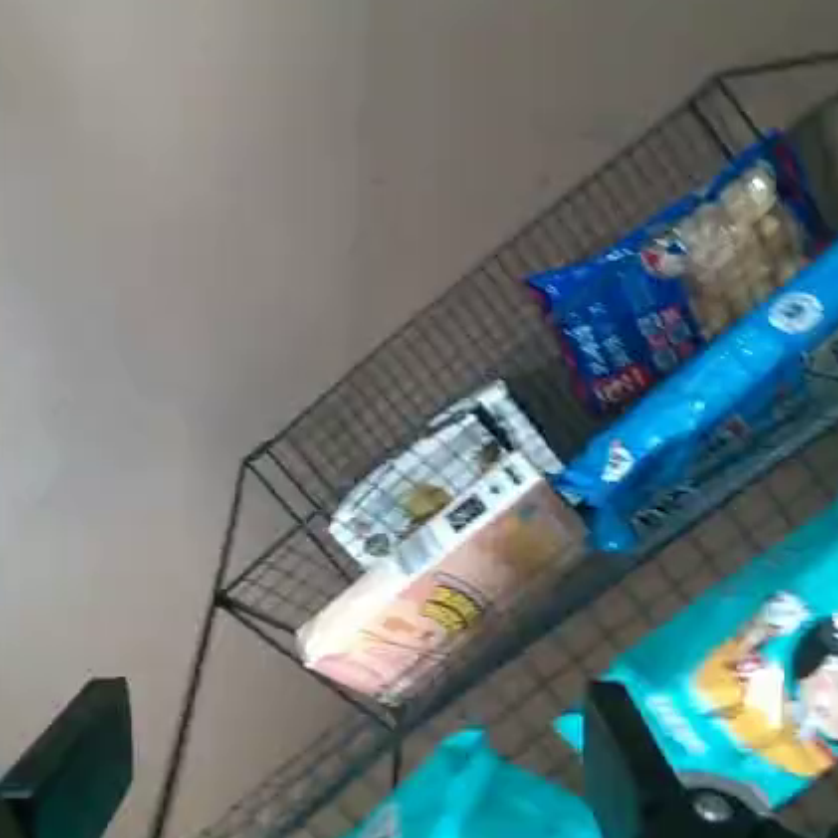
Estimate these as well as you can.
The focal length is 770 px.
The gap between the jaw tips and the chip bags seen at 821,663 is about 12.1 cm.
